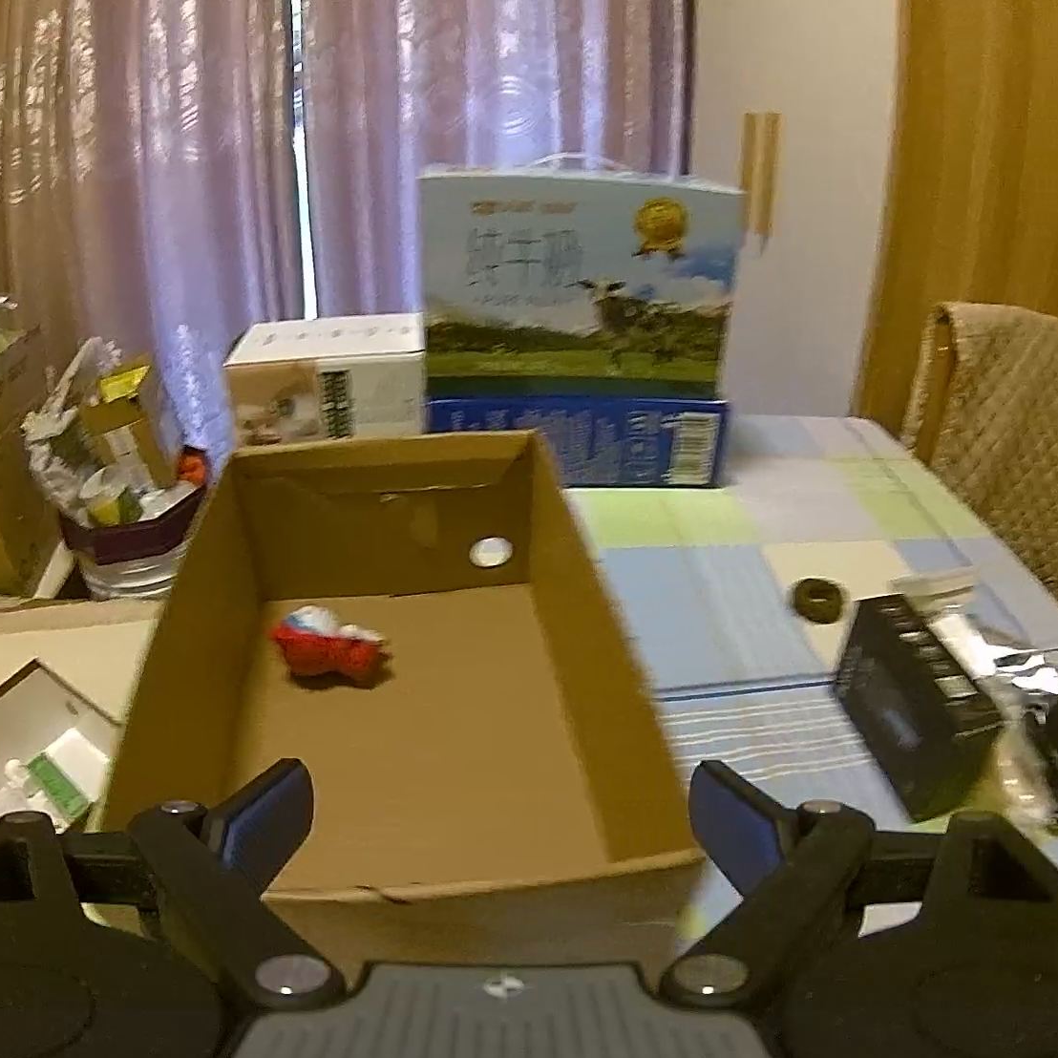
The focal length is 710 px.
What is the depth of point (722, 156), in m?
1.141
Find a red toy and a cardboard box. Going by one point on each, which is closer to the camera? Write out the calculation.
Red toy: pixel (312, 641), depth ≈ 43.5 cm
Cardboard box: pixel (498, 795), depth ≈ 39.2 cm
Depths: 39.2 < 43.5
Closer to the camera: cardboard box
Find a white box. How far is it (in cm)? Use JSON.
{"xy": [349, 373], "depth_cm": 60.1}
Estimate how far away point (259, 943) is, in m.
0.064
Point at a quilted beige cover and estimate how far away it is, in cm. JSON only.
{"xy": [1034, 399], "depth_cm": 77.8}
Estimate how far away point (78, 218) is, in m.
1.284
